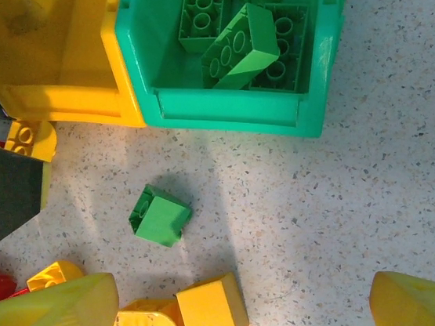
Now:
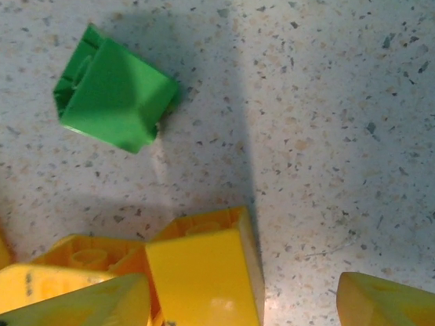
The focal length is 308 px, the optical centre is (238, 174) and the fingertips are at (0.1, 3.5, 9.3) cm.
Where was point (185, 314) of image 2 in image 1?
out of view
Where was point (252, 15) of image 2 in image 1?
[225, 169]
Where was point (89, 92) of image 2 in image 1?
[148, 219]
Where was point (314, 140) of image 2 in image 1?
[265, 230]
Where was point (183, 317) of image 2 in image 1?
out of view
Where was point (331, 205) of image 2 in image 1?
[280, 267]
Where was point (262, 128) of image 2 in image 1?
[237, 226]
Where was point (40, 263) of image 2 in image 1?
[122, 311]
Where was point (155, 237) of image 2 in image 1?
[181, 291]
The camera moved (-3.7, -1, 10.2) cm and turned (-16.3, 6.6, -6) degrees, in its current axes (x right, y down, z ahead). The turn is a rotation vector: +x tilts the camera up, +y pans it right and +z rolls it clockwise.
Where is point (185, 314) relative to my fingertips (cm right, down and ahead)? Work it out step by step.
Same point in image 1: out of view, so can't triangulate
Estimated depth ≈ 10.1 cm
Right of the camera = (x − centre x) × depth ÷ focal length = (185 − 238) × 10.1 ÷ 308 = -1.7 cm
Down from the camera = (y − centre y) × depth ÷ focal length = (314 − 174) × 10.1 ÷ 308 = 4.6 cm
From the fingertips = (right, down, depth) − fingertips = (-1.7, 4.6, 10.1) − (0.1, 3.5, 9.3) = (-1.8, 1.1, 0.8) cm
Would the fingertips close on that exact spot? maybe
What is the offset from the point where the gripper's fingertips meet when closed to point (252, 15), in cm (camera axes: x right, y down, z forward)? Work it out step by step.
Same point in image 1: (225, 169)
Lens distortion: small
Corrected for the turn = (225, 169) rotated by (16.3, -6.6, 6) degrees = (193, 75)
Disparity in y = 75 − 15 = 60 px
Pixels from centre = 75 − 174 = -99 px
Depth = (focal length × move down − pixels from centre × move ahead) ÷ disparity = (308 × (-1) − (-99) × 10.2) ÷ 60 = (-308 − (-1009.8)) ÷ 60 = 701.8 ÷ 60 = 11.7 cm
Right of the camera = (x − centre x) × depth ÷ focal length = (252 − 238) × 11.7 ÷ 308 = 0.5 cm
Down from the camera = (y − centre y) × depth ÷ focal length = (15 − 174) × 11.7 ÷ 308 = -6.0 cm
From the fingertips = (right, down, depth) − fingertips = (0.5, -6.0, 11.7) − (0.1, 3.5, 9.3) = (0.4, -9.5, 2.4) cm
Would the fingertips close on that exact spot? no
